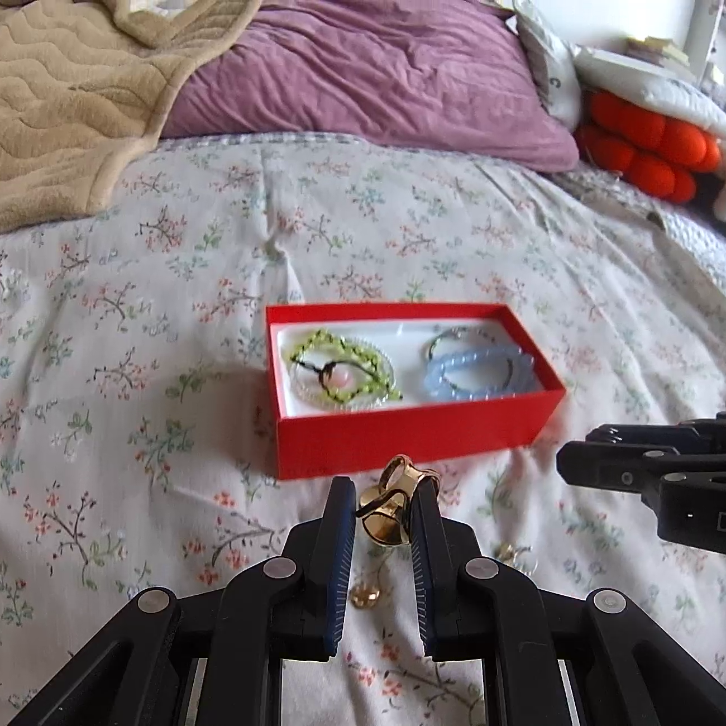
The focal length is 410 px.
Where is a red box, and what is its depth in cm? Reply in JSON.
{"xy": [329, 444], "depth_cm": 21.4}
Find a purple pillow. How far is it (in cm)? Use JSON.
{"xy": [431, 74], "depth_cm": 60.4}
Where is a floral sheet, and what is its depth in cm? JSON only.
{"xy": [105, 429], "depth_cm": 21.9}
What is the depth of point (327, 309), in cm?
26.3
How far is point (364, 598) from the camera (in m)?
0.19
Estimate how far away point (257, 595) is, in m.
0.07
